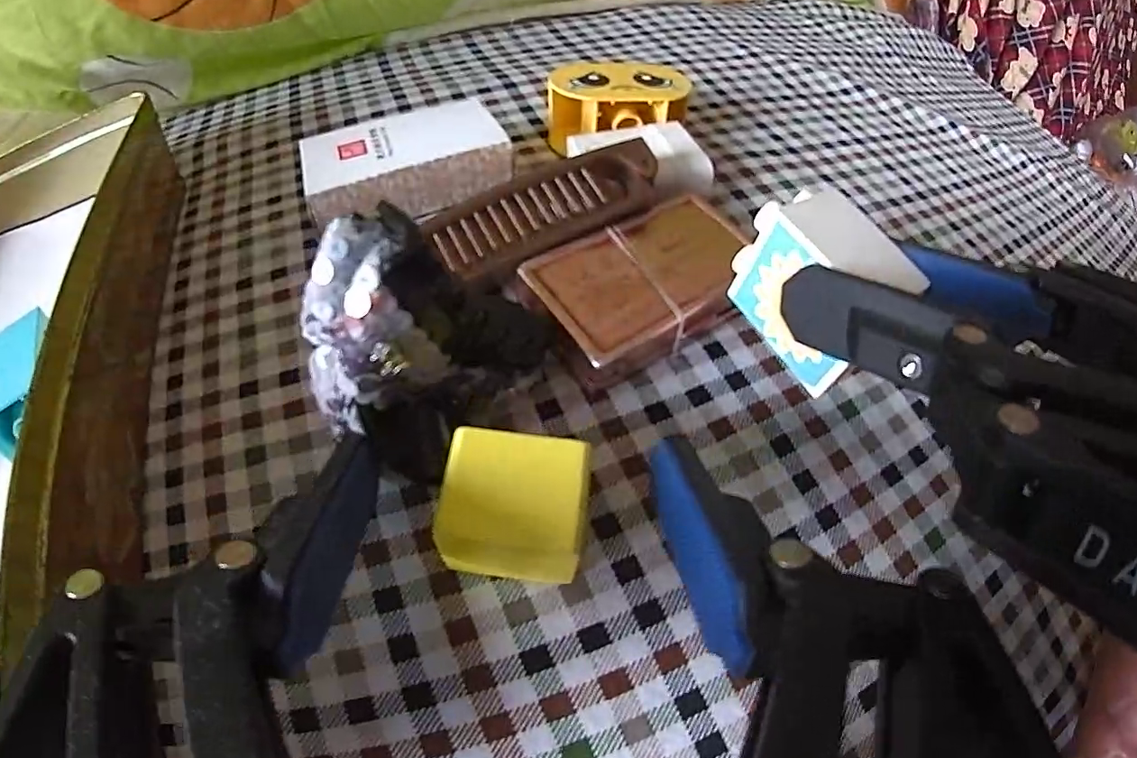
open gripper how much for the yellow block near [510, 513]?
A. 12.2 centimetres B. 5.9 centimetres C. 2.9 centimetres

C. 2.9 centimetres

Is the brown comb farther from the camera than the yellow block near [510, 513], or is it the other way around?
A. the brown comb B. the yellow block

A. the brown comb

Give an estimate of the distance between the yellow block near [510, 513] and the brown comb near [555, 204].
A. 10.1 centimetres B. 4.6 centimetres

A. 10.1 centimetres

